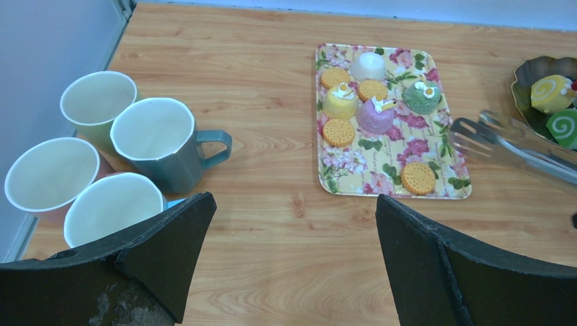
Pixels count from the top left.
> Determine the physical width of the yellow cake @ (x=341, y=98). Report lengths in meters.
Roughly 0.053 meters.
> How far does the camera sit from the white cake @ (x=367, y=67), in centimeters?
48.7 centimeters from the camera.
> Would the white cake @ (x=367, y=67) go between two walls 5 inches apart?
yes
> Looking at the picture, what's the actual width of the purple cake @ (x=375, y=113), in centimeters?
I'd put it at 5.4 centimeters.
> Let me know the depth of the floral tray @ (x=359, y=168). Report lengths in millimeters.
Around 420 millimeters.
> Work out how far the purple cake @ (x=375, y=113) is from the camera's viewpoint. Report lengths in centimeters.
That's 43.1 centimeters.
